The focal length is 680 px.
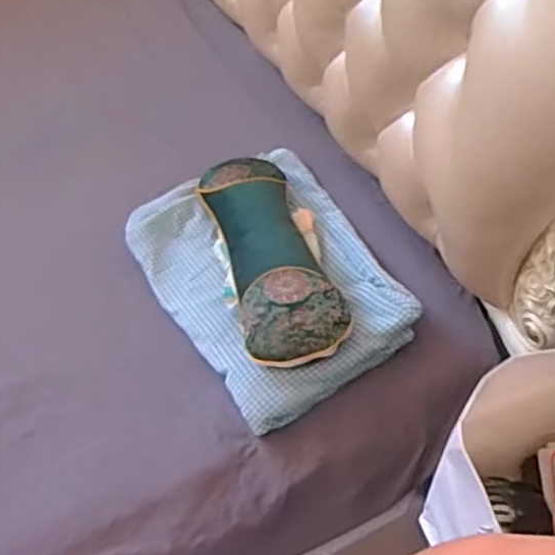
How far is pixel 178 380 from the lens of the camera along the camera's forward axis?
99.1 centimetres

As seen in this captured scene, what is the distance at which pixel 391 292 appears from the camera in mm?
960

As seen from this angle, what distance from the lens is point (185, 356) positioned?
1.006 metres

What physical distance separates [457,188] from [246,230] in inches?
12.52

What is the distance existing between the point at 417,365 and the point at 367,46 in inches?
17.23

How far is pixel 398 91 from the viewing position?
925 millimetres

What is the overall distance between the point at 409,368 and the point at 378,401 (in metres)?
0.066

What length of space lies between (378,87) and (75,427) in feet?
2.110

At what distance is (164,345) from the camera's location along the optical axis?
1031mm

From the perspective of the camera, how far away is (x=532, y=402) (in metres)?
0.525

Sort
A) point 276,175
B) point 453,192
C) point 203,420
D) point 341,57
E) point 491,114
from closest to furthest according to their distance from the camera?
point 491,114, point 453,192, point 203,420, point 341,57, point 276,175

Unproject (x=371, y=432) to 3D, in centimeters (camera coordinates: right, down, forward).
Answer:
(13.4, 22.1, 94.5)

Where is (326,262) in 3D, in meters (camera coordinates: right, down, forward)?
(0.075, -0.020, 1.027)

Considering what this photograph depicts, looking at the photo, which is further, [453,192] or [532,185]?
[453,192]

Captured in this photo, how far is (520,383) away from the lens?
499mm

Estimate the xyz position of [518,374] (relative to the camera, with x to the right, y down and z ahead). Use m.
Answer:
(0.180, 0.072, 0.489)

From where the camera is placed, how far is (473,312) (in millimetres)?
996

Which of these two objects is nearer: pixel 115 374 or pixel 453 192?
pixel 453 192

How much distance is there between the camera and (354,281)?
99.0 centimetres

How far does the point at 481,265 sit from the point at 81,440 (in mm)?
609

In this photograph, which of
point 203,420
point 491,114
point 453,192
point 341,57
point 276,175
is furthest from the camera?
point 276,175

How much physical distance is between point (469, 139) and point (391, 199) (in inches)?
10.89

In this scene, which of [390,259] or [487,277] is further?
[390,259]
